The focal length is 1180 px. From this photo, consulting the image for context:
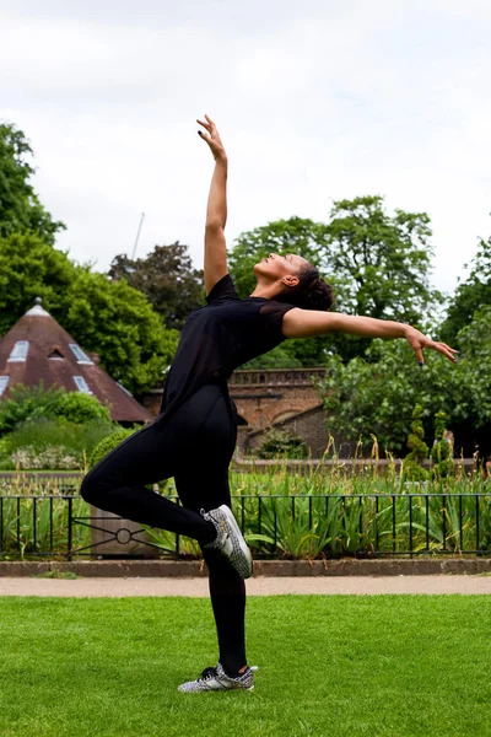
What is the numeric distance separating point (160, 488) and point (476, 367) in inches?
697

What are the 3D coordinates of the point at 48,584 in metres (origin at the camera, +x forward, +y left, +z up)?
(9.88, 1.64, -1.80)

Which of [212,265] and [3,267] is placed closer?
[212,265]

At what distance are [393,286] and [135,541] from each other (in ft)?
151

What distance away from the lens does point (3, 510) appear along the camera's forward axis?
11438mm

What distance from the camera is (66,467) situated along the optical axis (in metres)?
27.2

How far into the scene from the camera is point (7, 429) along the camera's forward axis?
1222 inches

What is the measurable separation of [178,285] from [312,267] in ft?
171

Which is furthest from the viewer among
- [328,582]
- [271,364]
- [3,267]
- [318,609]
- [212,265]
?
[271,364]

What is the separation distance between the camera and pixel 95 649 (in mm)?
6355

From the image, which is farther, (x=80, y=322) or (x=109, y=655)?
(x=80, y=322)

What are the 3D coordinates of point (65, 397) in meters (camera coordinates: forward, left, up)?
(31.72, 4.81, -0.77)

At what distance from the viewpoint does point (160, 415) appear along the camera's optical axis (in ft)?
16.0

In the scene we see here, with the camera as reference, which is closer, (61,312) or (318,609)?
(318,609)

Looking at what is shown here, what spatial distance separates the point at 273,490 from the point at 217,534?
21.8 feet

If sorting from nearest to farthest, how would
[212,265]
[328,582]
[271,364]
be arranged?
[212,265]
[328,582]
[271,364]

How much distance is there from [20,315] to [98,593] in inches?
1382

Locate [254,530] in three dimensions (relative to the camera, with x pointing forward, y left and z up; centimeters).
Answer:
(1104, -9, -150)

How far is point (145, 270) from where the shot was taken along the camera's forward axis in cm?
5806

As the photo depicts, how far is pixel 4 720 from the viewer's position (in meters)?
4.66

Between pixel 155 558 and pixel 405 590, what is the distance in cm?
267

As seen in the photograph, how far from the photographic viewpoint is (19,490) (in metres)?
12.1

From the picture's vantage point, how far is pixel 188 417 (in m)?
4.88
